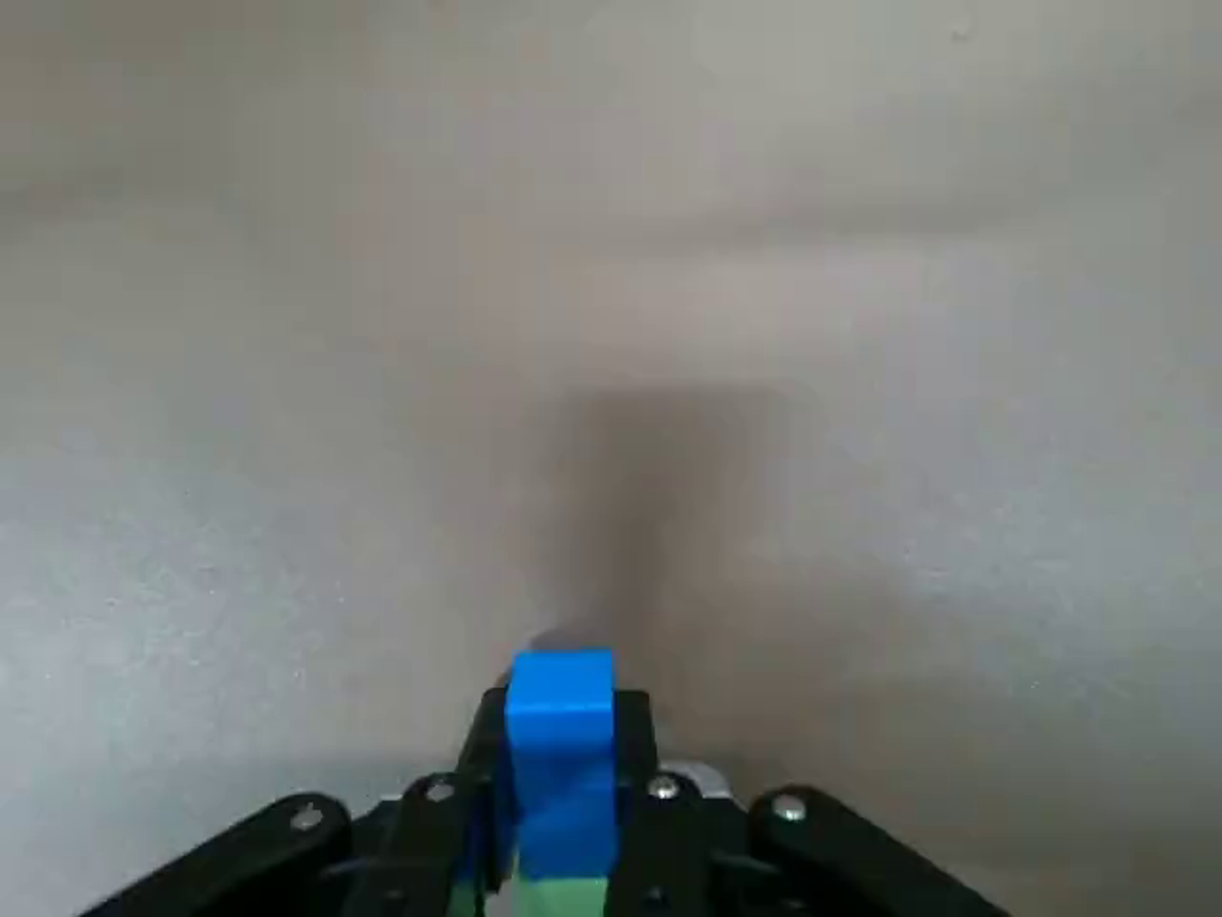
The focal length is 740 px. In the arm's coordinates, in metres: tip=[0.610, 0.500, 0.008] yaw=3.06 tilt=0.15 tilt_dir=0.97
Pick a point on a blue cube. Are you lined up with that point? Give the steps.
Blue cube: at (564, 753)
Where the gripper would land: (573, 720)
Error right in the image ≈ 0.002 m
Error up in the image ≈ 0.011 m (as if seen from straight overhead; perspective puts the point's pixel below the landing spot)
Image right, in the arm's axes = (cos(yaw), sin(yaw)) = (cos(3.06), sin(3.06)) = (-0.997, 0.082)
Image up, in the arm's axes = (-sin(yaw), cos(yaw)) = (-0.082, -0.997)
Move = error right × image right + error up × image up = 0.002 × (-0.997, 0.082) + 0.011 × (-0.082, -0.997) = (-0.003, -0.011) m
Goal = tip + move = (0.610, 0.500) + (-0.003, -0.011) = (0.607, 0.489) m
Length of the move = √((-0.003)² + (-0.011)²) = 0.011 m
Lined up (within 0.02 m)? 0.011 < 0.02, so yes
